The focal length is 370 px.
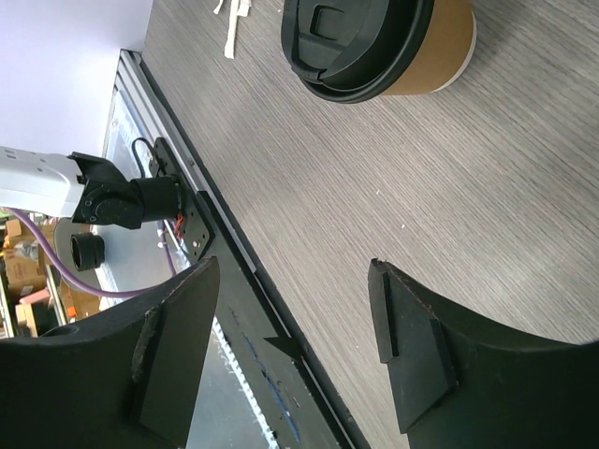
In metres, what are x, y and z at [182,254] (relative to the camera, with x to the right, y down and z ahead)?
(-0.181, 0.047, 0.561)

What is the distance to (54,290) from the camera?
133.76 inches

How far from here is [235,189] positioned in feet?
1.459

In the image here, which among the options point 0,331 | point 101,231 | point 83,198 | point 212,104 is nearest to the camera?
point 83,198

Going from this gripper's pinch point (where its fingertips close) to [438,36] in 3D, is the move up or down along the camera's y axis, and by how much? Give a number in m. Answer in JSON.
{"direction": "up", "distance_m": 0.114}

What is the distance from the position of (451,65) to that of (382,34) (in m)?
0.079

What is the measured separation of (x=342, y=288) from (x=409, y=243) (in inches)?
3.39

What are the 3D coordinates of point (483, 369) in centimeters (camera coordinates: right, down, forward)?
(3.1, 2.5, 6.1)

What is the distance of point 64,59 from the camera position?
614 millimetres

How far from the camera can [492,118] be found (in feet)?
0.744

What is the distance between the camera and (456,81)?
0.787 feet

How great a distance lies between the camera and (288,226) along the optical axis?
382 mm

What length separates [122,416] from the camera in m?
0.073

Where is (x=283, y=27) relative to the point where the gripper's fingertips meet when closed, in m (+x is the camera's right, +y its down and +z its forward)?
(-0.007, -0.129, 0.056)

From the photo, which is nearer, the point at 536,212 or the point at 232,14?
the point at 536,212

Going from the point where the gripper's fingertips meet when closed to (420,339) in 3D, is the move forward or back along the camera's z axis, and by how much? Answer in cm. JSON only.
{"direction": "back", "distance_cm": 5.6}

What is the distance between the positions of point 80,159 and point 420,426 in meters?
0.478

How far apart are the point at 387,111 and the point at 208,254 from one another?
32.6 centimetres

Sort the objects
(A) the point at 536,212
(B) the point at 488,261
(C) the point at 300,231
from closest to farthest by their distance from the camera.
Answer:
1. (A) the point at 536,212
2. (B) the point at 488,261
3. (C) the point at 300,231

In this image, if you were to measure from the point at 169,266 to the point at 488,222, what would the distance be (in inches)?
19.09

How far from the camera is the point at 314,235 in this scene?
0.356m

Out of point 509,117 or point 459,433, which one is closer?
point 459,433

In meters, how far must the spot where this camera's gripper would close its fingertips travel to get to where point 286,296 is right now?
0.258

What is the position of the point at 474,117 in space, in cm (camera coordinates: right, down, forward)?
(11.2, -6.9, 23.5)

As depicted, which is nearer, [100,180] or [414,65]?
[414,65]

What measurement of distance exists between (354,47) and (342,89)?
0.082 ft

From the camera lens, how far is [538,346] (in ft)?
0.203
